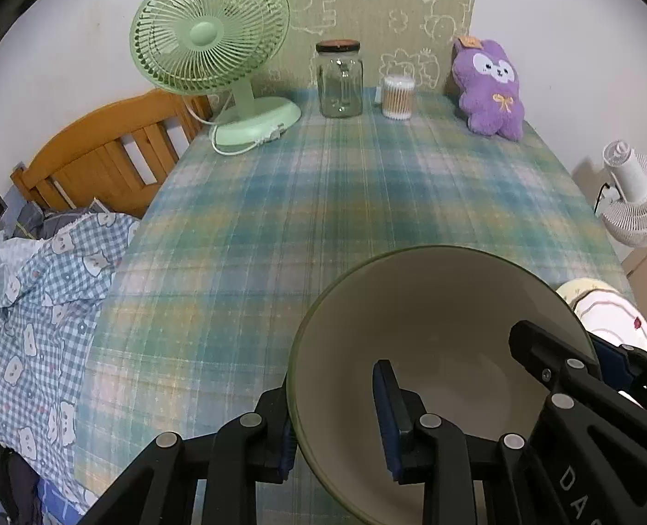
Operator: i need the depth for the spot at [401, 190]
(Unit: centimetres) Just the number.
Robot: 33.0
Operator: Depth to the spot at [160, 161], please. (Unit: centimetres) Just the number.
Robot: 64.5
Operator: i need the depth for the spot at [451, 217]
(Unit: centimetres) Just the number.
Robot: 30.0
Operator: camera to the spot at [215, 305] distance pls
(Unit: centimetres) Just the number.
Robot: 25.7
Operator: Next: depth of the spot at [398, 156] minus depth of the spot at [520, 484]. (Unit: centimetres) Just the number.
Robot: 33.8
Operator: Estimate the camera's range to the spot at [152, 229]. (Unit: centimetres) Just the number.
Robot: 33.3
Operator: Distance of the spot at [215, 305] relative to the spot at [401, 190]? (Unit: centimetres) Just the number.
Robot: 24.8
